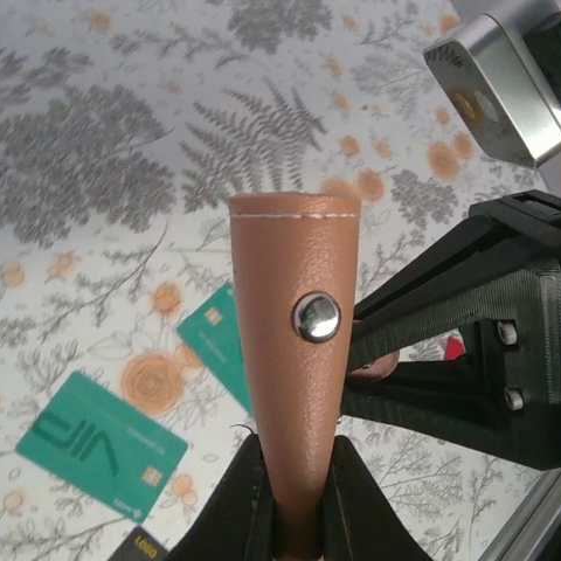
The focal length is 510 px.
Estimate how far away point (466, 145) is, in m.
0.534
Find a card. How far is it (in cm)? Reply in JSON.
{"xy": [92, 441], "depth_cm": 29.6}
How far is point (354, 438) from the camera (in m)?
0.384
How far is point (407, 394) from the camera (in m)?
0.160
